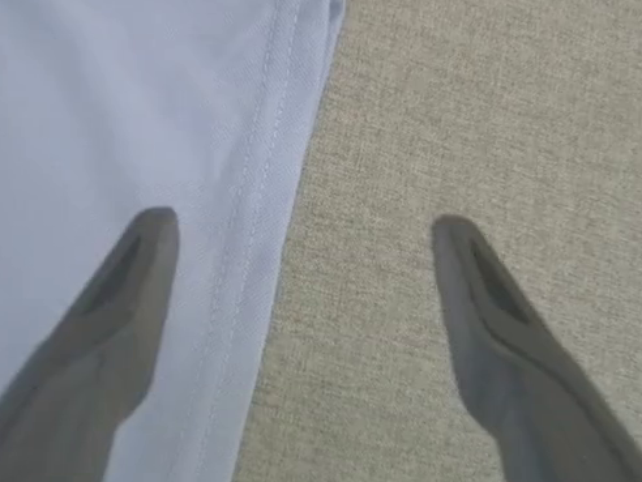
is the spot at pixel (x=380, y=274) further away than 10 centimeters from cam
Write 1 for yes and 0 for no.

1

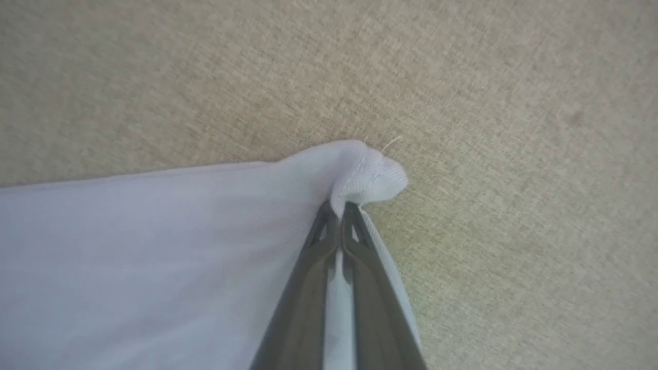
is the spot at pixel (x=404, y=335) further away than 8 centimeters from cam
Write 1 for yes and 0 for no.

0

